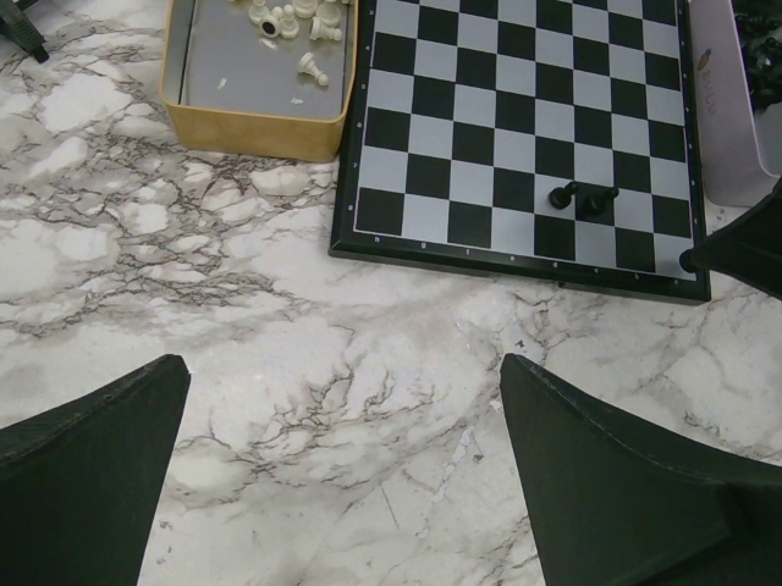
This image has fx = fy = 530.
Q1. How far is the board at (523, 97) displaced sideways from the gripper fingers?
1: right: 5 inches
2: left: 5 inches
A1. 1

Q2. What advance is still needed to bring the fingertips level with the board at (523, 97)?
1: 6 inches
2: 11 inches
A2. 2

